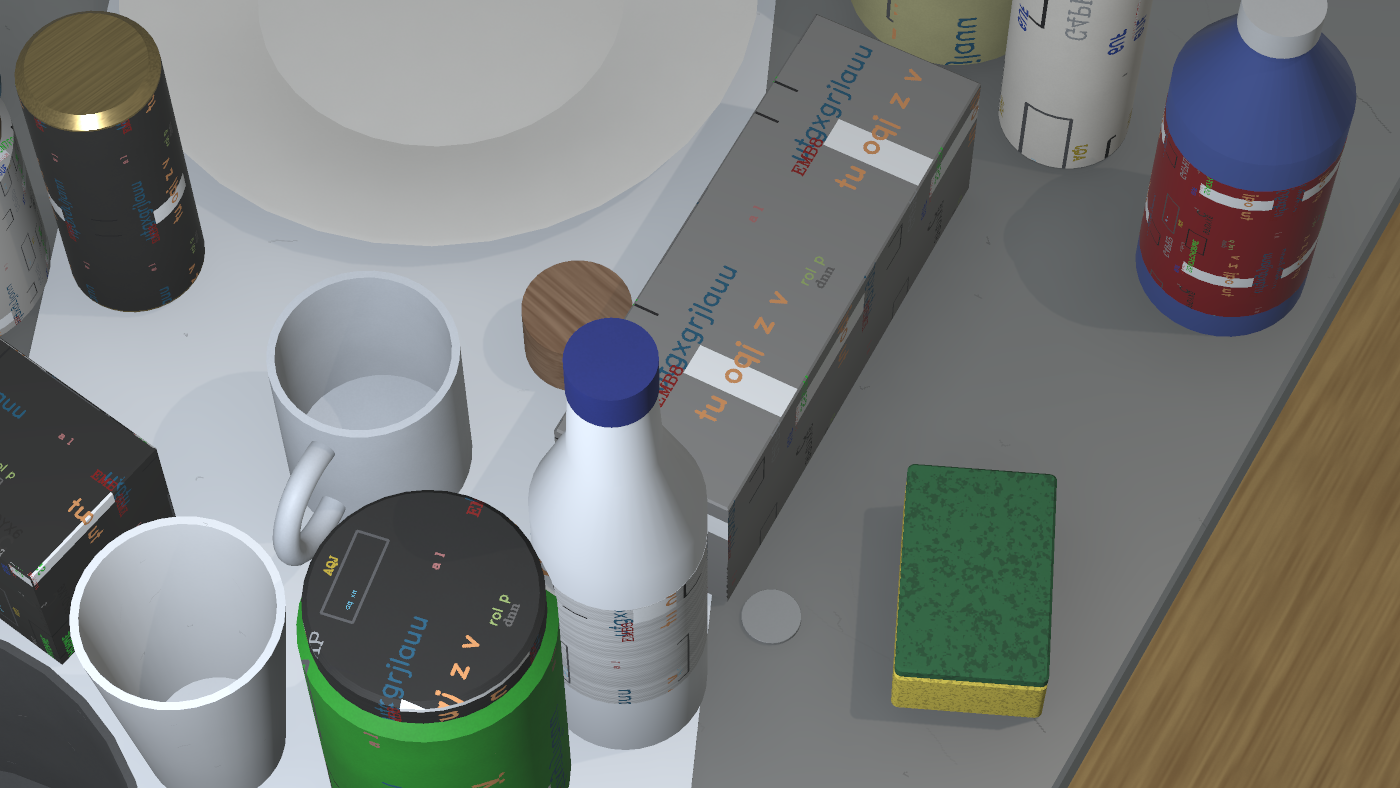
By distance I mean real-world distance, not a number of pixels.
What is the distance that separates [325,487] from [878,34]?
30.7 centimetres

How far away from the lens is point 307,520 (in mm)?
1304

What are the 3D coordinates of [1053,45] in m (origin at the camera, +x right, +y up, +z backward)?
(0.134, 0.133, -1.311)

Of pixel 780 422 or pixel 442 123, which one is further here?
pixel 442 123

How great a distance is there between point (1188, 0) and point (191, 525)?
19.40 inches

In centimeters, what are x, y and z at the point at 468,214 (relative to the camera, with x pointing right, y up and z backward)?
(-9.1, 7.1, -135.6)

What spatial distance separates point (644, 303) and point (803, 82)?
0.12 metres

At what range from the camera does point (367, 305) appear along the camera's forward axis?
1.29 meters

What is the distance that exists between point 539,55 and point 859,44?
0.15 metres

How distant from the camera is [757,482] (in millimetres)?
1247

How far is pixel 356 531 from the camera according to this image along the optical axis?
1138mm

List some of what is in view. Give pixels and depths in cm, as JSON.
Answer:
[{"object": "mug", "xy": [364, 381], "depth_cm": 133.0}, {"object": "coin", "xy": [771, 617], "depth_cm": 128.3}]

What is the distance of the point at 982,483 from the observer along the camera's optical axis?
127.5 centimetres

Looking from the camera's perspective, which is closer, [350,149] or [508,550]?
[508,550]

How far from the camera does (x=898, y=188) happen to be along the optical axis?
4.232 ft

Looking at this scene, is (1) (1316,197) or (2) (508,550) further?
(1) (1316,197)

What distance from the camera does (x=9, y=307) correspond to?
1.33 m

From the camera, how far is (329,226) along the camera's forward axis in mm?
1350
